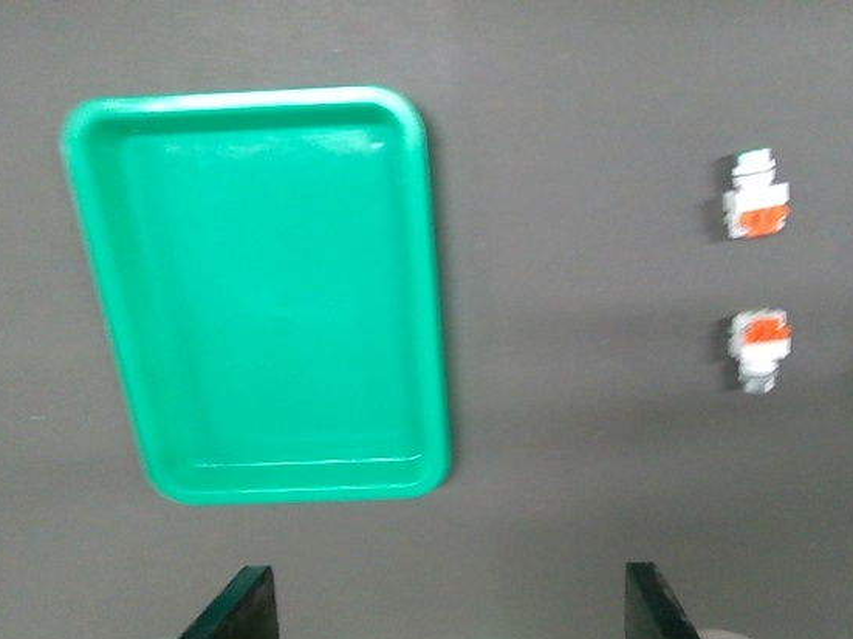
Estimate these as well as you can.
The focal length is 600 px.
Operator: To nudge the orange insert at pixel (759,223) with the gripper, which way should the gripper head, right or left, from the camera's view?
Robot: right
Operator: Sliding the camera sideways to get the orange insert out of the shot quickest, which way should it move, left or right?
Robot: left
